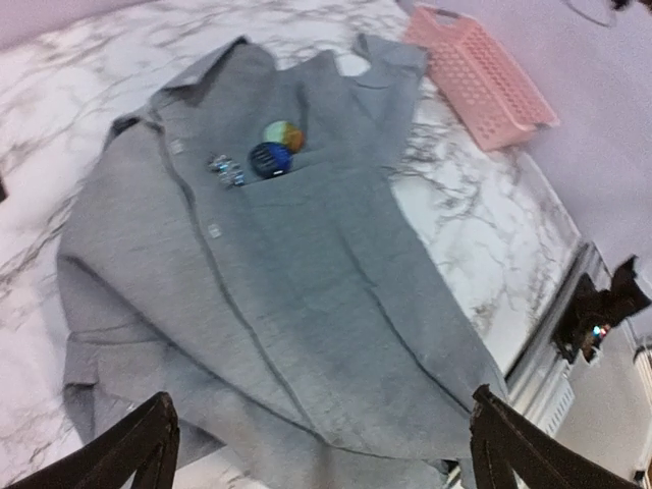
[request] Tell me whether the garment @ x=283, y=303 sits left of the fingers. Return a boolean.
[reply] True
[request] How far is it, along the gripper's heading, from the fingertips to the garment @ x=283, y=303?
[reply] 17.2 centimetres from the fingertips.
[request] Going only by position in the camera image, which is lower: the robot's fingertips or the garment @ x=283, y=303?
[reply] The robot's fingertips are lower in the camera image.
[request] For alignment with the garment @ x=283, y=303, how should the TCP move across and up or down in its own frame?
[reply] Move the gripper 3.4 centimetres to the left and 7.9 centimetres down.
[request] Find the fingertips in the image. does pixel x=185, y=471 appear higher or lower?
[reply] Pixel x=185, y=471 is lower in the image.
